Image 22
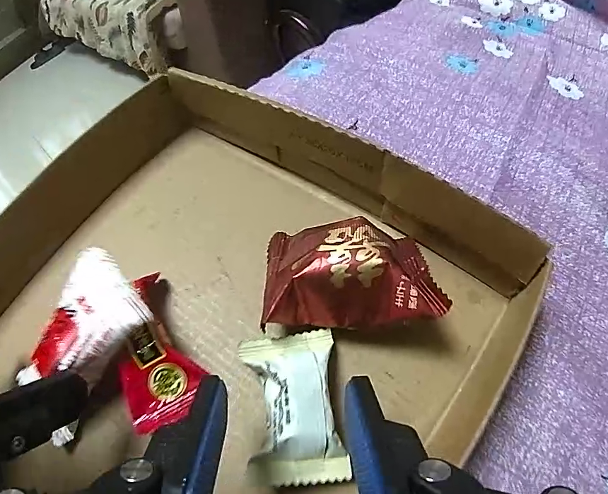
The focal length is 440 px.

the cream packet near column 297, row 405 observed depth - 13.0 centimeters
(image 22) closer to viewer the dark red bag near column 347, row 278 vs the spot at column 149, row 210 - the dark red bag near column 347, row 278
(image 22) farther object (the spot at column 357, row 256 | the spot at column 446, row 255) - the spot at column 446, row 255
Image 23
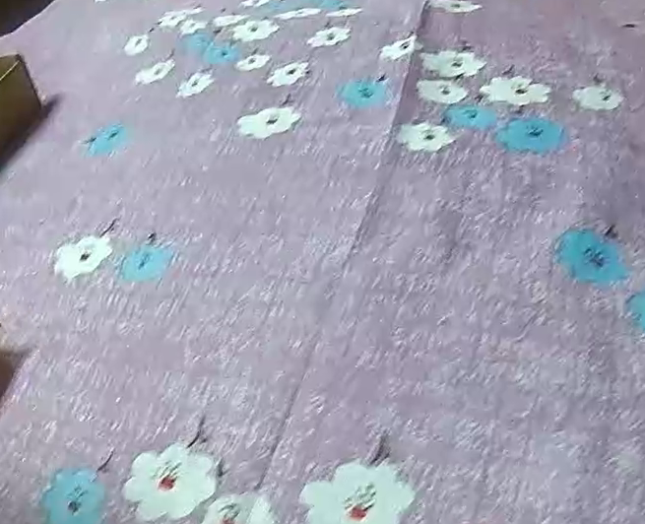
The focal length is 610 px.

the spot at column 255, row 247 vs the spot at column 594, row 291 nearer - the spot at column 594, row 291
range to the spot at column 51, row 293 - 21.1 centimeters
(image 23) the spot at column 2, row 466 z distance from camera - 16.1 centimeters
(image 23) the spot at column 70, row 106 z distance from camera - 32.5 centimeters
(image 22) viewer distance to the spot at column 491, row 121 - 22.0 centimeters
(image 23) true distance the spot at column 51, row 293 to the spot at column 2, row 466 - 7.1 centimeters
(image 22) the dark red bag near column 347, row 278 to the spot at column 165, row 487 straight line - 9.1 centimeters
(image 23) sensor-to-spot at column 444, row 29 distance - 28.5 centimeters
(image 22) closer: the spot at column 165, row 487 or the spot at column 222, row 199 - the spot at column 165, row 487
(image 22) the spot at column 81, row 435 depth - 14.4 centimeters
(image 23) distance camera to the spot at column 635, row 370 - 14.2 centimeters
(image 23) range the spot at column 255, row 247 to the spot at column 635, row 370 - 12.3 centimeters
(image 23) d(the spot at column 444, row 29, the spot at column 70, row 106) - 20.6 centimeters
